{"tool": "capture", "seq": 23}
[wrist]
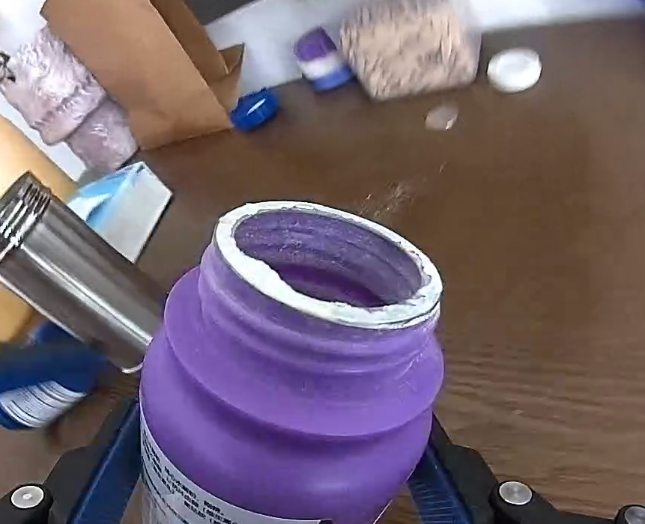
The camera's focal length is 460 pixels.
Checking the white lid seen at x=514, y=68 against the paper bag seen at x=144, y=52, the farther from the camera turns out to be the paper bag.
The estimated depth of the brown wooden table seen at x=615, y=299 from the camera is 17.0 centimeters.
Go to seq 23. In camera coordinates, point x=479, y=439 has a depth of 16.5 centimeters.
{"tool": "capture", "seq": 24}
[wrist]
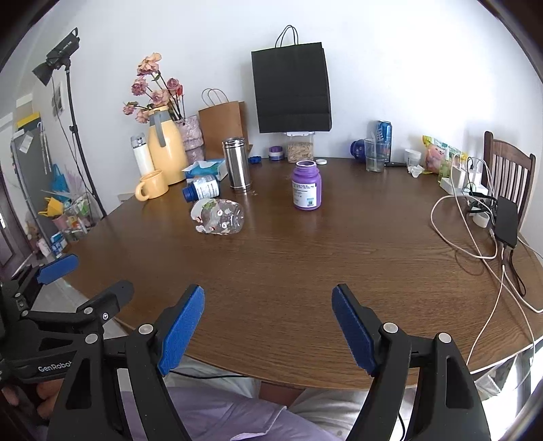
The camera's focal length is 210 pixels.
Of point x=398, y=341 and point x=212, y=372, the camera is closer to point x=398, y=341.
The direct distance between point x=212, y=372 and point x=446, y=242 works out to 50.8 centimeters.
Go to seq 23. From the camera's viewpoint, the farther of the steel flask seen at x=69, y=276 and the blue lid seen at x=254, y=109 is the blue lid.
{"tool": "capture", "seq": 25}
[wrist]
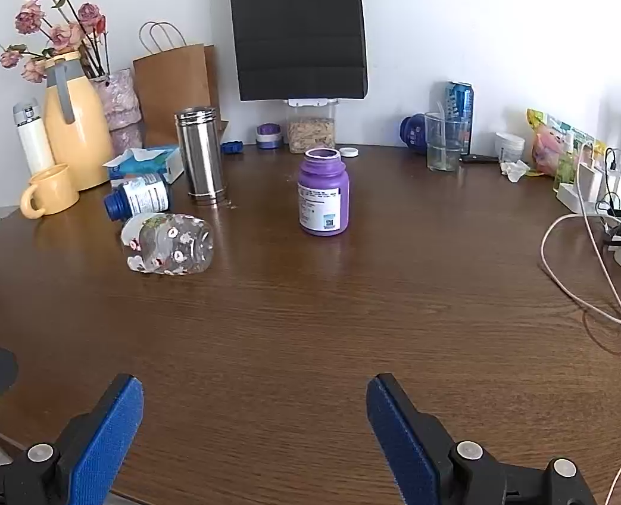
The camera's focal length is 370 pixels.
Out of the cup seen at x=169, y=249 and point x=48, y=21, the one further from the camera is point x=48, y=21.
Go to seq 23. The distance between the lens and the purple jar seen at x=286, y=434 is 6.8 centimeters.
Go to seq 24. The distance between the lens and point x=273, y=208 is 46.8 centimeters.
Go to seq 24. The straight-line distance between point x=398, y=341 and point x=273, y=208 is 41.9 centimeters.
